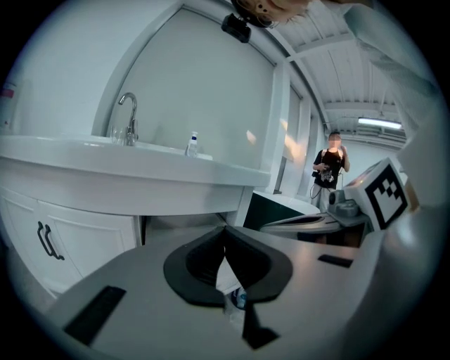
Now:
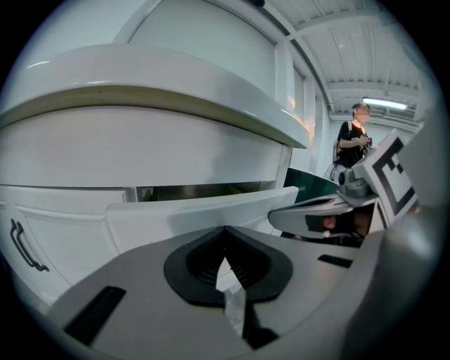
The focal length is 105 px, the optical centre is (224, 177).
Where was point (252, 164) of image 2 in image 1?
[214, 202]
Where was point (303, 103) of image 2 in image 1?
[298, 123]
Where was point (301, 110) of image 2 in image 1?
[295, 130]
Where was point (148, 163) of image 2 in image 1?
[147, 204]
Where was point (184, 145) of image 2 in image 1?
[167, 195]
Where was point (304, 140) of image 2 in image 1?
[263, 181]
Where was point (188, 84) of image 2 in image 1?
[164, 173]
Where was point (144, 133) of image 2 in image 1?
[145, 189]
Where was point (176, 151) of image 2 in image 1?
[162, 198]
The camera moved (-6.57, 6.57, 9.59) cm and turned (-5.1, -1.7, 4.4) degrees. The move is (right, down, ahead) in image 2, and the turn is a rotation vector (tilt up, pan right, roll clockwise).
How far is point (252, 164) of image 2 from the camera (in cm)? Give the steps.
Same point in image 1: (214, 202)
Lens distortion: small
Without the rotation = (214, 202) rotated by (5.1, 1.7, -4.4) degrees = (219, 193)
Shift in x = 219 - 252 = -33 px
Pixels from centre = 219 - 224 = -5 px
Depth = (focal length * move right - pixels from centre * move ahead) / shift = (105 * (-6.57) - (-5) * 9.59) / (-33) = (-689.85 - (-47.95)) / (-33) = -641.9 / (-33) = 19.5 cm
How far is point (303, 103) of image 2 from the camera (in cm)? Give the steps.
Same point in image 1: (298, 123)
Lens distortion: too large to triangulate
Estimated depth: about 143.8 cm
